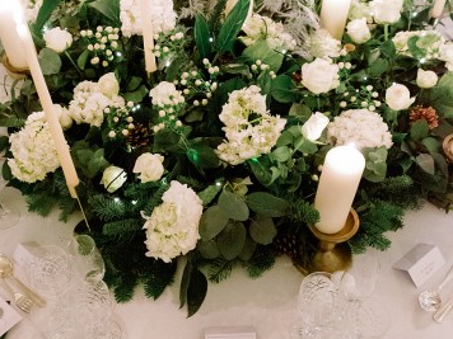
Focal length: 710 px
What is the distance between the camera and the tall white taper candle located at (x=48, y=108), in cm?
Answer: Close to 100.7 cm.
